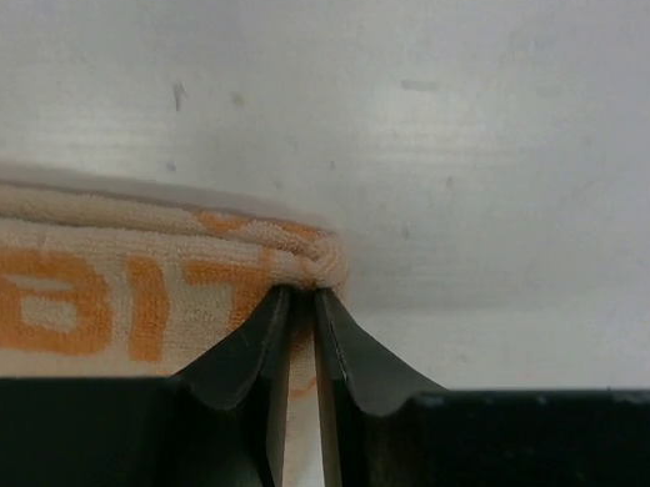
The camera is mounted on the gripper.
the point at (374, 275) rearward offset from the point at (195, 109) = 2.9 cm
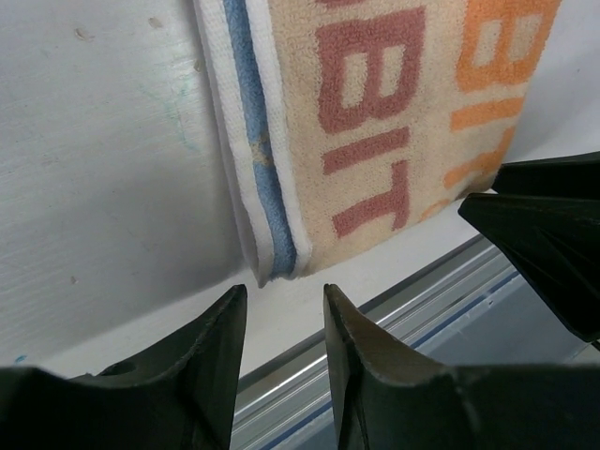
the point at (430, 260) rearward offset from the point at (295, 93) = 13.8 cm
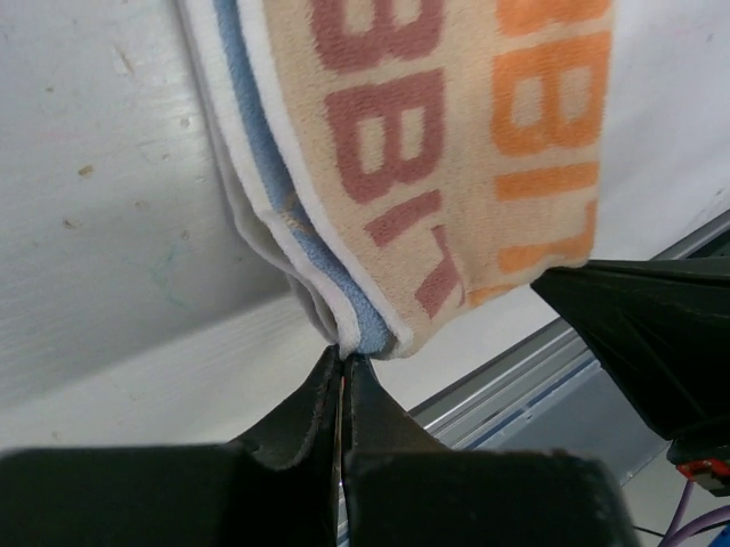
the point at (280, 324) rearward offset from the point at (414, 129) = 2.9 cm
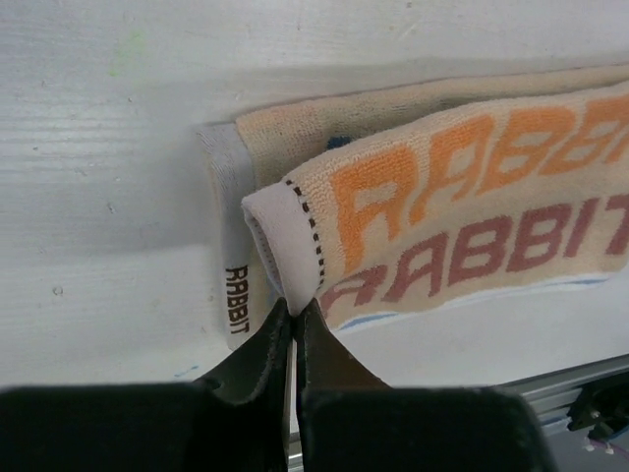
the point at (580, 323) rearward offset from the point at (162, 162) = 17.2 cm
